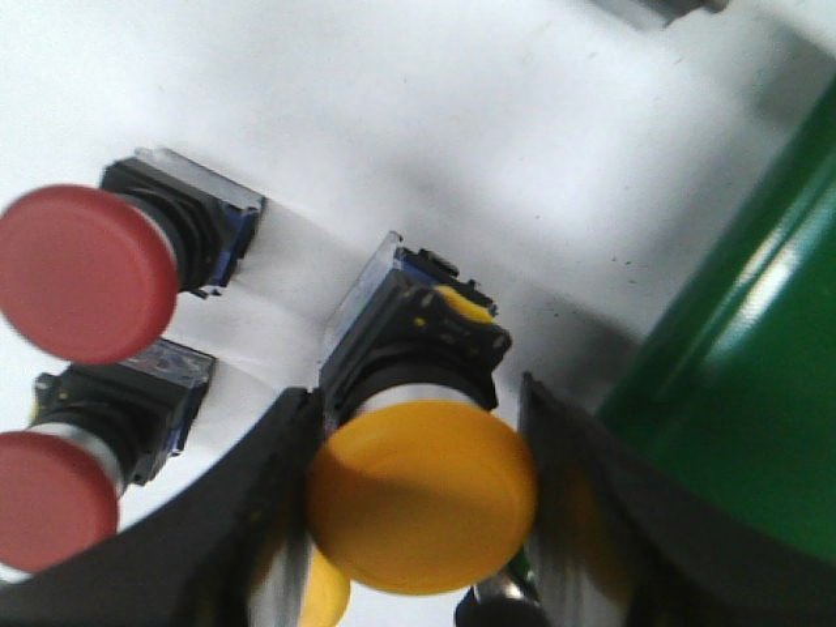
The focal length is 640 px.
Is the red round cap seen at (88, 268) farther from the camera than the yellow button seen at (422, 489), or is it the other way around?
the red round cap
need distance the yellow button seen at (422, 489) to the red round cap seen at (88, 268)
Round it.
3 inches
